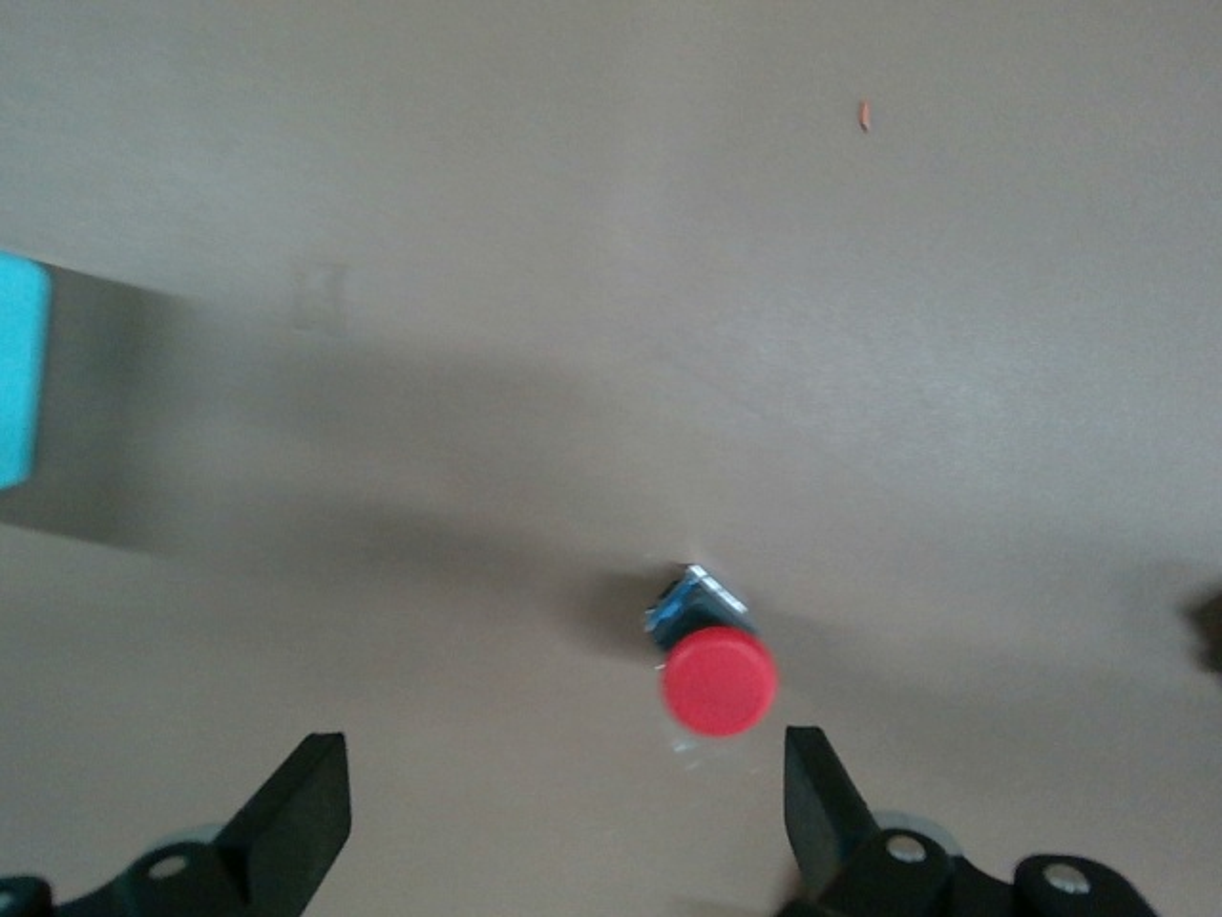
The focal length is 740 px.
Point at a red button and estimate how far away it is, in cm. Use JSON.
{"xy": [718, 677], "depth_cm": 24.9}
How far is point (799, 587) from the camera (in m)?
0.32
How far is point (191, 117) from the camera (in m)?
0.29
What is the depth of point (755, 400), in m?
0.31
